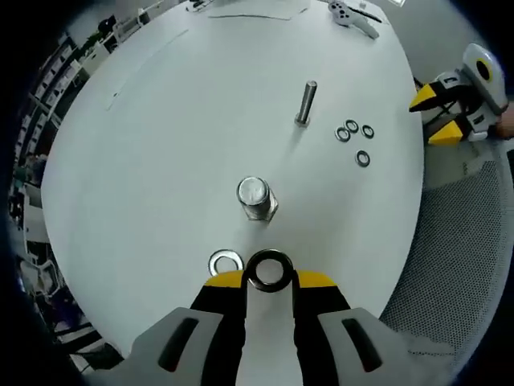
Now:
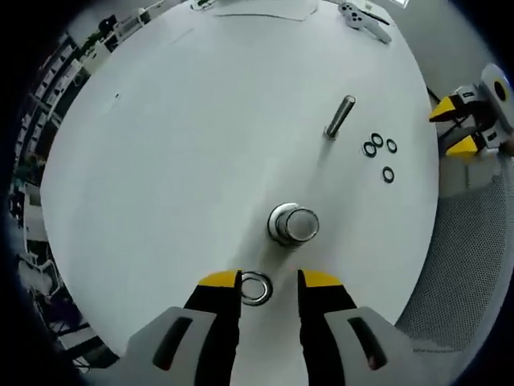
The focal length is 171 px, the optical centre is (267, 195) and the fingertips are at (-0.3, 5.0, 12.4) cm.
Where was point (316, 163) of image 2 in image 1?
[287, 148]
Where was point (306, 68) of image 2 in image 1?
[286, 63]
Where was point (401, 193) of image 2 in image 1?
[377, 178]
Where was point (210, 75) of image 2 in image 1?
[199, 74]
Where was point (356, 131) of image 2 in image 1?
[329, 118]
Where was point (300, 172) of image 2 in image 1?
[272, 156]
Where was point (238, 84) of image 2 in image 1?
[222, 81]
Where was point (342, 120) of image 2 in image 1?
[309, 106]
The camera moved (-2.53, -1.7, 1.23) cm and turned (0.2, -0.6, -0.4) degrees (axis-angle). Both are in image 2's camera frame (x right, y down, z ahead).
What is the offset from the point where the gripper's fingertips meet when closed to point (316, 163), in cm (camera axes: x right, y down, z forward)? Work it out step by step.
Match in image 1: (287, 148)
Lens distortion: small
Without the rotation = (287, 148) rotated by (-0.2, 0.6, 0.4) degrees = (289, 149)
Disparity in x = 289 - 316 = -27 px
Pixels from centre = 289 - 267 = 22 px
Depth = (focal length * move right - pixels from centre * move ahead) / disparity = (171 * (-2.53) - 22 * 1.23) / (-27) = (-432.63 - 27.06) / (-27) = -459.69 / (-27) = 17.0 cm
Right of the camera: about 5.1 cm
Down from the camera: about -3.4 cm
Offset = (right, down, depth) - fingertips = (5.1, -3.4, 17.0) - (-0.3, 5.0, 12.4) = (5.4, -8.4, 4.6) cm
Between the fingers? no
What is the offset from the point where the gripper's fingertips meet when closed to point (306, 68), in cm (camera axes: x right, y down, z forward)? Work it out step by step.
Match in image 1: (286, 63)
Lens distortion: too large to triangulate
Depth: about 18.9 cm
Right of the camera: about 5.6 cm
Down from the camera: about -18.1 cm
Offset = (right, down, depth) - fingertips = (5.6, -18.1, 18.9) - (-0.3, 5.0, 12.4) = (5.9, -23.1, 6.5) cm
Between the fingers? no
